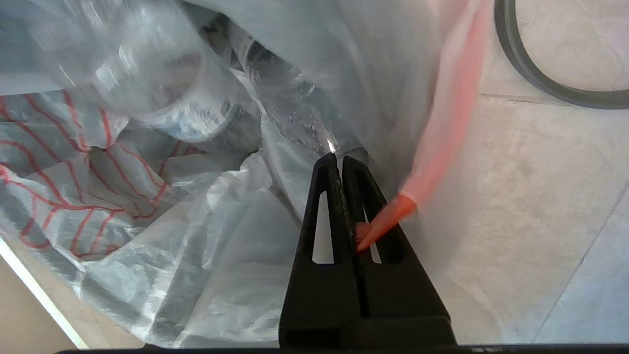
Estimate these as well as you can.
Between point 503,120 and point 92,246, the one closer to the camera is point 92,246.
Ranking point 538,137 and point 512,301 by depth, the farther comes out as point 512,301.
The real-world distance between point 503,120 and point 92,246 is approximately 405 mm.
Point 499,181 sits 405 mm from the camera.
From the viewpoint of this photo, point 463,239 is 459 mm away.
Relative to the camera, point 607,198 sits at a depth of 392 mm.
